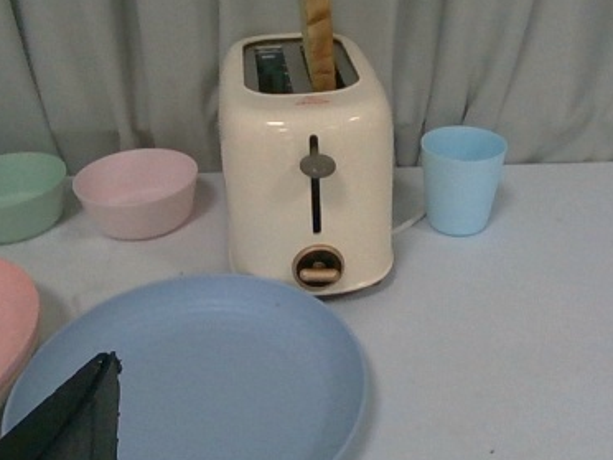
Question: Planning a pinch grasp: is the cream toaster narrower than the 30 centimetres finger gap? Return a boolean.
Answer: true

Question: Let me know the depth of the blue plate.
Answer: 45.8 centimetres

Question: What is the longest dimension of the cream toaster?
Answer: 17.7 centimetres

